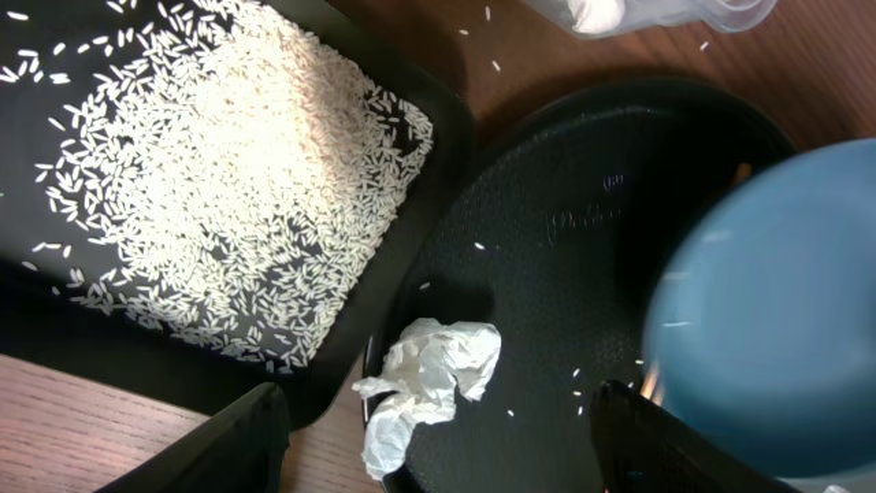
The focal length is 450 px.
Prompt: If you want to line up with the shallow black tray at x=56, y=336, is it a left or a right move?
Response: Left

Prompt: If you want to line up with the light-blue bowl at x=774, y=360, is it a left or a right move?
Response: Right

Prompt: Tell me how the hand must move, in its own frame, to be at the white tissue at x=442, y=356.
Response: Right 2 millimetres, down 88 millimetres, forward 122 millimetres

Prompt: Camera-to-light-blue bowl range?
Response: About 287 millimetres

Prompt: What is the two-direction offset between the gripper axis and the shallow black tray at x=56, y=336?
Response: Left 172 millimetres, down 50 millimetres

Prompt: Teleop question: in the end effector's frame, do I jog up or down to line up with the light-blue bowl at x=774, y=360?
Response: Down

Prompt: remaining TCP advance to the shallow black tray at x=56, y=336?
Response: About 89 millimetres

